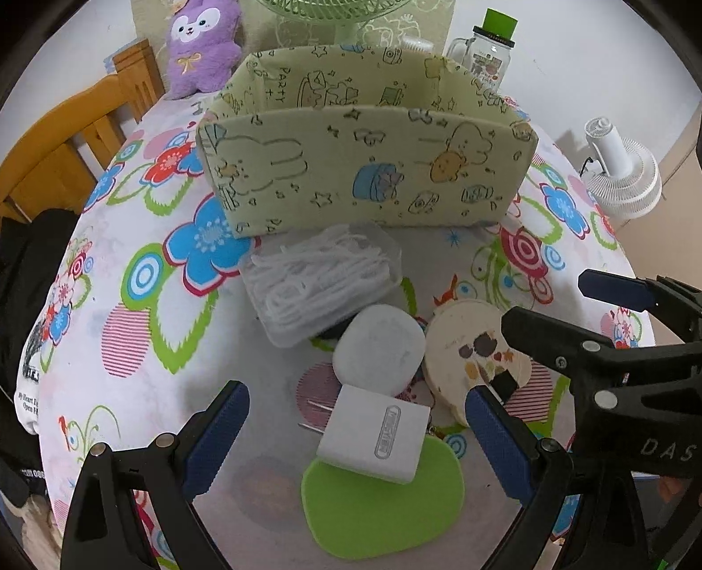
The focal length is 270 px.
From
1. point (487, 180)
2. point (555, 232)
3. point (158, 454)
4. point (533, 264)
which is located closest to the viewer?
point (158, 454)

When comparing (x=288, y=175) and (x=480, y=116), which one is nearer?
(x=288, y=175)

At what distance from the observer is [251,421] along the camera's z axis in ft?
0.443

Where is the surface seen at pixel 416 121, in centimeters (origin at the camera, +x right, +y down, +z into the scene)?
(3.2, -8.2, 11.5)

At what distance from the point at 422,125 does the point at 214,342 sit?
0.172 meters

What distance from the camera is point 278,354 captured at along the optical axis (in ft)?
0.506

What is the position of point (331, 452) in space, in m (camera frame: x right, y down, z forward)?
(-0.009, 0.073, 0.104)

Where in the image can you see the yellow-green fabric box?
(366,175)

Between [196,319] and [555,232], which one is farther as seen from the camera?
[555,232]

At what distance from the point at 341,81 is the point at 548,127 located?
0.704 metres

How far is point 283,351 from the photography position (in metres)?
0.155

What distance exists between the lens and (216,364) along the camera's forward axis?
5.82 inches

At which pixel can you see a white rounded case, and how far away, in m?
[379, 352], 0.140 m

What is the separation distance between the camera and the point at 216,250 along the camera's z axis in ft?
0.602

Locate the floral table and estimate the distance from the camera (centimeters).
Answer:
[144, 343], 14.7 centimeters

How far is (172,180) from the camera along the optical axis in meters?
0.219

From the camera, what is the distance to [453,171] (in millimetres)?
146

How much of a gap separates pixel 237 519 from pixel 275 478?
0.041 metres

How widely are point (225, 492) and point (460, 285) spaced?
20.7 cm

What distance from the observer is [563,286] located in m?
0.193
